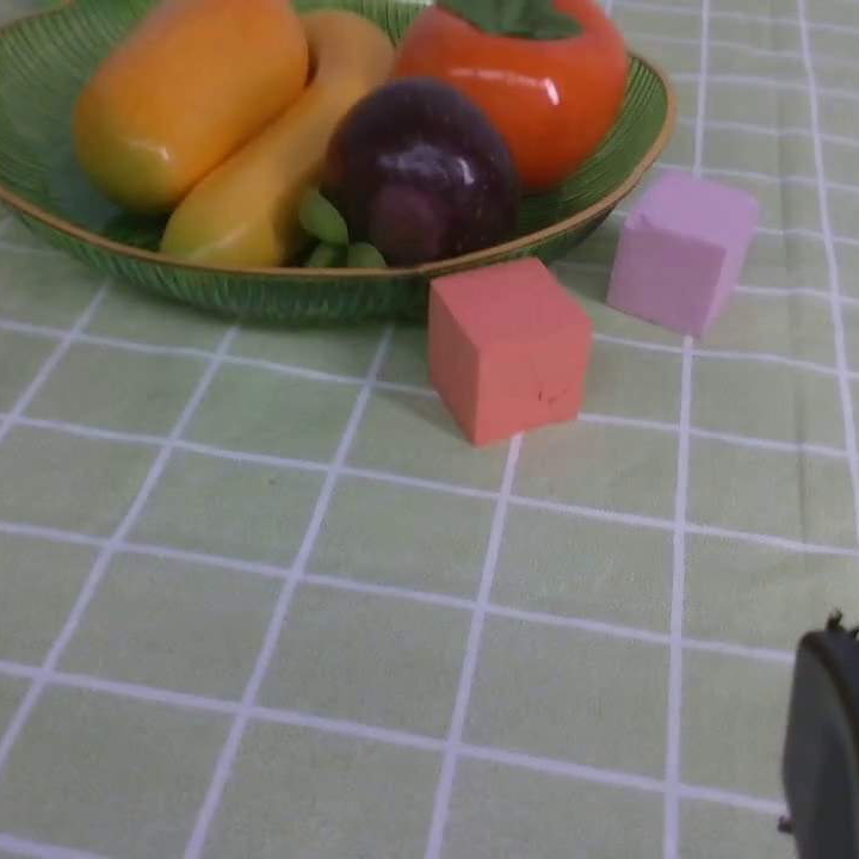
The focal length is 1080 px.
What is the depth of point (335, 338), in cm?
34.6
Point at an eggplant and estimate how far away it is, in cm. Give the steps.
Pixel: (421, 180)
Endpoints: (319, 192), (509, 149)
Apparent size = √((509 − 319)² + (192 − 149)²) = 195 px
Actual size ≈ 6.0 cm
Distance from the camera = focal length × actual size ÷ apparent size = 1080 × 6.0 ÷ 195 = 33.2 cm
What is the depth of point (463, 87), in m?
0.36
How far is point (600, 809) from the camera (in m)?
0.23
